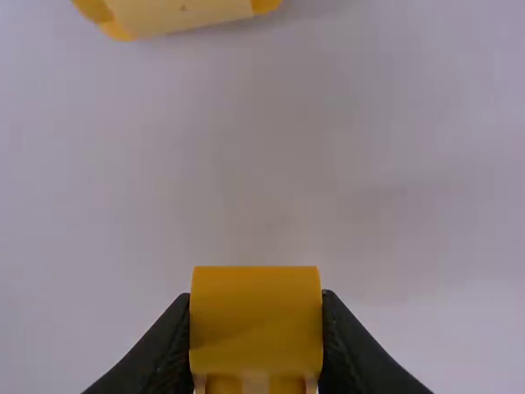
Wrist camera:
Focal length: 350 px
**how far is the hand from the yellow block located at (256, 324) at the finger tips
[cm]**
1.3

